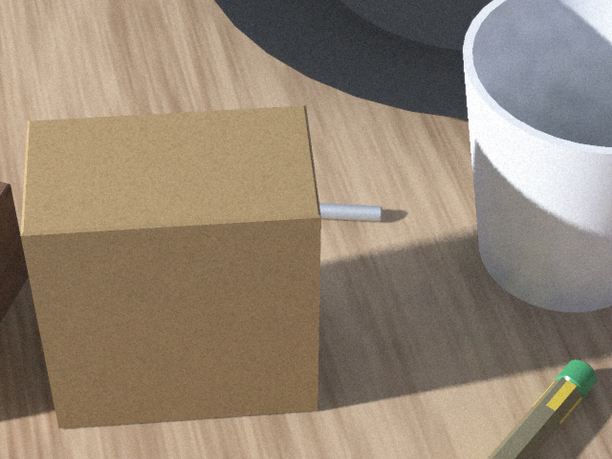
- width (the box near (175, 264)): 8.2 centimetres
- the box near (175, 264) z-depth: 41.8 centimetres
